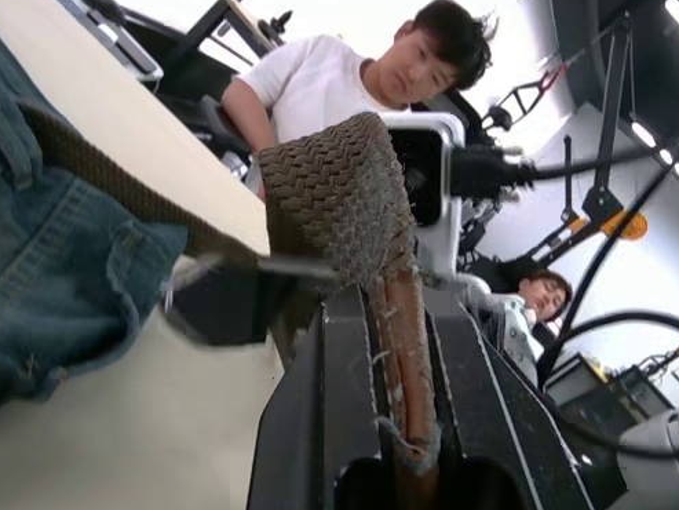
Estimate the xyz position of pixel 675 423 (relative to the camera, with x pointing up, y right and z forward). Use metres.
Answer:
(-0.098, 0.195, 0.311)

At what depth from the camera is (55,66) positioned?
1.533 ft

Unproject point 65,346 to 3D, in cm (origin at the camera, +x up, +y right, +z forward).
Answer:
(-3.9, -11.6, 22.9)

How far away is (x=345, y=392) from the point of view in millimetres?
63

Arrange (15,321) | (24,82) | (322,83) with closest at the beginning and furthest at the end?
(15,321)
(24,82)
(322,83)

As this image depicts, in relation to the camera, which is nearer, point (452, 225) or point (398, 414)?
point (398, 414)

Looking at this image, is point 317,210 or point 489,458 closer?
point 489,458

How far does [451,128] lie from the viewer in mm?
229

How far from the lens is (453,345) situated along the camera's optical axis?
7.1 centimetres

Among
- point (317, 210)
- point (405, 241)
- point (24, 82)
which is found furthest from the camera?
point (24, 82)

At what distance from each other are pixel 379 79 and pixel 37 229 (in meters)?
1.043

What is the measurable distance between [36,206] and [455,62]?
101.4 cm

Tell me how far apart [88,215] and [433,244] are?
0.191 metres

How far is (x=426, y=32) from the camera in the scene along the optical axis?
1.120 metres

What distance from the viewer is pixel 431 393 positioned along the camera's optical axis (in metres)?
0.066

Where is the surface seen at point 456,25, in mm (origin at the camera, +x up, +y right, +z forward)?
(462, 236, 1106)

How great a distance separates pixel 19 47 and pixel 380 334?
0.482 metres

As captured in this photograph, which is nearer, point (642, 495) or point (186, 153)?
point (642, 495)

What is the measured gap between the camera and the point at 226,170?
0.630 metres

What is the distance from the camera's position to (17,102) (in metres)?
0.323

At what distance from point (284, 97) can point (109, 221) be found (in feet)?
3.469

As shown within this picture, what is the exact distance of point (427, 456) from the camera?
6.0 cm

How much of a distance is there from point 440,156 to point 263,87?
116.3 centimetres
